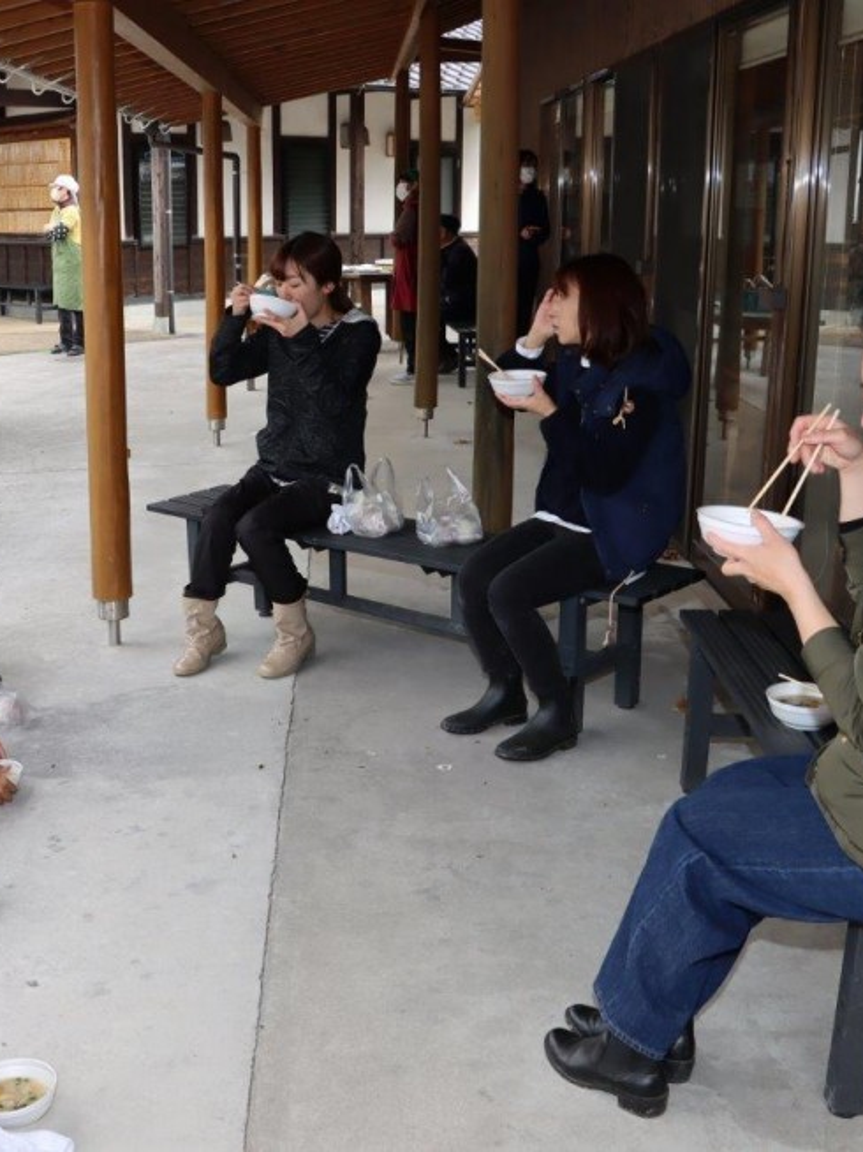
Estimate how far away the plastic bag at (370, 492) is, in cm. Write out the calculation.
Opposite edges: (379, 458), (379, 538)
Actual size: about 28.5 cm
Apparent size = 538 - 458 = 80 px
Focal length: about 1420 px
Distance = focal length * actual size / apparent size = 1420 * 28.5 / 80 = 505.9 cm
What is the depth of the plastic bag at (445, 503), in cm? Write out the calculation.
Opposite edges: (448, 468), (448, 545)
Actual size: about 26.7 cm
Apparent size = 545 - 468 = 77 px
Distance = focal length * actual size / apparent size = 1420 * 26.7 / 77 = 492.4 cm
